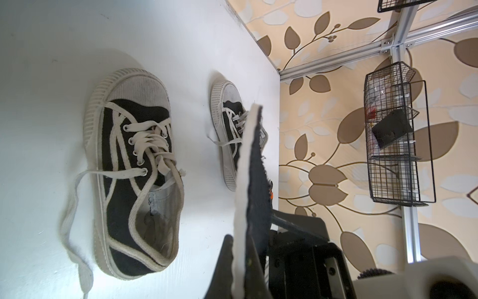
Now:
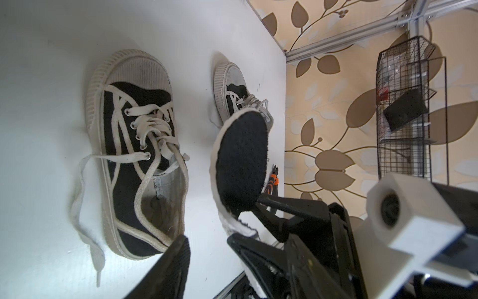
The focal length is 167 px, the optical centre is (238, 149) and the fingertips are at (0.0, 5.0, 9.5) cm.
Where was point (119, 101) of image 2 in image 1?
[119, 117]
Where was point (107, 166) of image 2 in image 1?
[103, 181]
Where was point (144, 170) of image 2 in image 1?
[140, 186]
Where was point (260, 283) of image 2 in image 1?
out of view
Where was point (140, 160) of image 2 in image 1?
[137, 176]
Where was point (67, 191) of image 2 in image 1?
[60, 207]
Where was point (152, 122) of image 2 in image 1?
[150, 138]
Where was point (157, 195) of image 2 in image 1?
[151, 210]
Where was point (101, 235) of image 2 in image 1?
[91, 253]
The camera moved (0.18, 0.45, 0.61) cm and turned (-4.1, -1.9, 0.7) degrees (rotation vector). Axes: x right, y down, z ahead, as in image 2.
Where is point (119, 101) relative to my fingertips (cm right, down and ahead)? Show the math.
In image 1: (119, 117)
Lens distortion: small
Corrected for the turn = (119, 117) rotated by (4.1, 1.9, -0.7) degrees = (125, 107)
Shift in x = 125 − 119 = 6 px, too small to triangulate
Estimated depth ≈ 18.6 cm
Right of the camera ≈ -13.2 cm
Down from the camera ≈ -5.0 cm
From the fingertips = (right, down, depth) − fingertips = (-13.2, -5.0, 18.6) − (0.0, 5.0, 9.5) = (-13.2, -10.0, 9.1) cm
Would closing now pinch that exact spot? no
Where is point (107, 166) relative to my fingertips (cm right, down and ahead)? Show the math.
In image 1: (103, 181)
Lens distortion: small
Corrected for the turn = (103, 181) rotated by (4.1, 1.9, -0.7) degrees = (114, 170)
Shift in x = 114 − 107 = 7 px, too small to triangulate
Estimated depth ≈ 17.6 cm
Right of the camera = (x − centre x) × depth / focal length = (107 − 238) × 17.6 / 167 = -13.8 cm
Down from the camera = (y − centre y) × depth / focal length = (166 − 149) × 17.6 / 167 = 1.8 cm
From the fingertips = (right, down, depth) − fingertips = (-13.8, 1.8, 17.6) − (0.0, 5.0, 9.5) = (-13.8, -3.2, 8.1) cm
Would closing now pinch that exact spot? no
